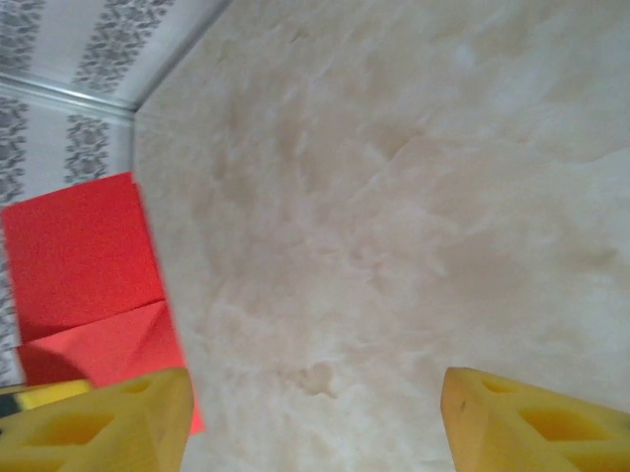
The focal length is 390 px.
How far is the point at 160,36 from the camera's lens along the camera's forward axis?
590 mm

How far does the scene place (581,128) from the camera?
0.19 metres

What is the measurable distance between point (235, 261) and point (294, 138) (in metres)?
0.15

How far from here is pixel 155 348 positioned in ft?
0.88

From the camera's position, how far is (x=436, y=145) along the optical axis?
0.816 ft

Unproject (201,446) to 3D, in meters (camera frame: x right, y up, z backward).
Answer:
(-0.138, -0.255, -0.467)

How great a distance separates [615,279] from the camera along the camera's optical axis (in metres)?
0.17

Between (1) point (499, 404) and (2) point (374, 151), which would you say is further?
(2) point (374, 151)

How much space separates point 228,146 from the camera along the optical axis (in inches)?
18.10

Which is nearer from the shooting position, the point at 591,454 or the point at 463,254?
the point at 591,454

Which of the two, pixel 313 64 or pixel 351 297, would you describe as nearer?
pixel 351 297

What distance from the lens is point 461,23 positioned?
0.790ft

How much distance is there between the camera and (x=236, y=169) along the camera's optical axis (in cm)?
44.2

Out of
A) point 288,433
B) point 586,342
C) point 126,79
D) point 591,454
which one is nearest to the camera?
point 591,454

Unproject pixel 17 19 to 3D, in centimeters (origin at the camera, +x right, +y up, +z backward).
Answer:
(-41.8, 30.5, -54.8)

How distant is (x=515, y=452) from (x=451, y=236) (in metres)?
0.19

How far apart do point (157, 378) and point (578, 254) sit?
0.630 ft

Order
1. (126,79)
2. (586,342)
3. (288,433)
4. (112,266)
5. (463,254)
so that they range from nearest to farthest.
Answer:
(586,342)
(463,254)
(112,266)
(288,433)
(126,79)

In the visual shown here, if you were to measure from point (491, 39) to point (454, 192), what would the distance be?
90mm

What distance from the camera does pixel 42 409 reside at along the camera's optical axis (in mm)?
69

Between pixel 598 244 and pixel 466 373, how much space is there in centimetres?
14.1

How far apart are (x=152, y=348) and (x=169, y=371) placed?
0.20 metres

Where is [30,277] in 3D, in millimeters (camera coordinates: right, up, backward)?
(-194, -28, -264)
